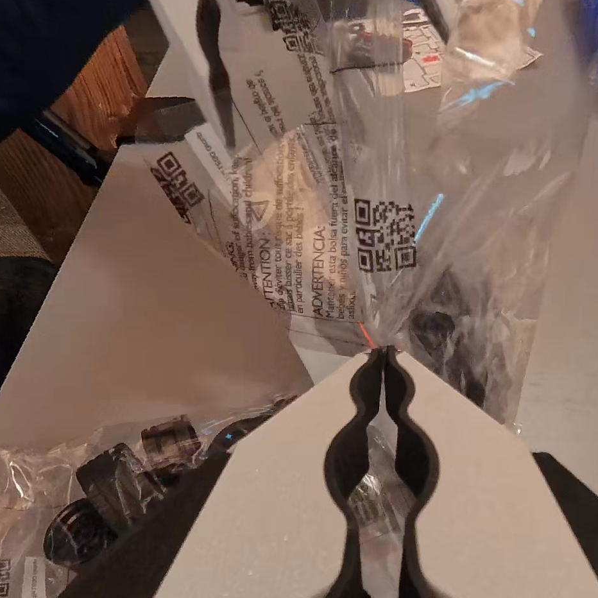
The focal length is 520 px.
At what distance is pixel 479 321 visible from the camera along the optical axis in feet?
0.501

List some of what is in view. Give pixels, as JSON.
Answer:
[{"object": "clear plastic bag", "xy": [367, 214]}]

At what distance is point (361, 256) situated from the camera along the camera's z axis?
0.146m

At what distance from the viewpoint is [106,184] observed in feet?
1.482

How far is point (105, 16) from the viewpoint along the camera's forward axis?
1.198 ft

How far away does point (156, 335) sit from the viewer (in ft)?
1.098

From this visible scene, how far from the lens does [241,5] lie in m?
0.648

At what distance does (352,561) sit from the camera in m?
0.068

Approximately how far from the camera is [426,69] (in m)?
0.521
